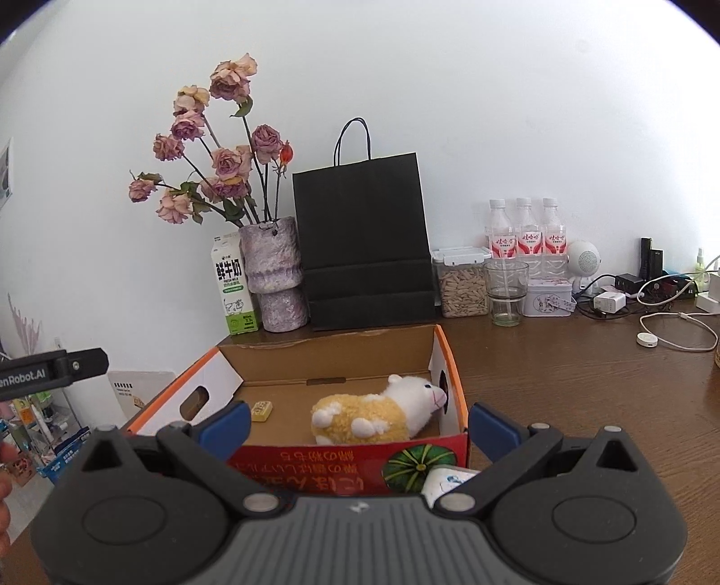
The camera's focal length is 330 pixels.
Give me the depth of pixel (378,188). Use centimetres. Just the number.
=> 59.0
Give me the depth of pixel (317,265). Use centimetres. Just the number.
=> 65.8
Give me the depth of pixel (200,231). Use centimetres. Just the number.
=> 79.1
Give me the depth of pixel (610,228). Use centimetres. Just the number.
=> 60.7
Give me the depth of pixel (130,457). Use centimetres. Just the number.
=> 6.2
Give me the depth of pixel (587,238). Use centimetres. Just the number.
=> 63.0
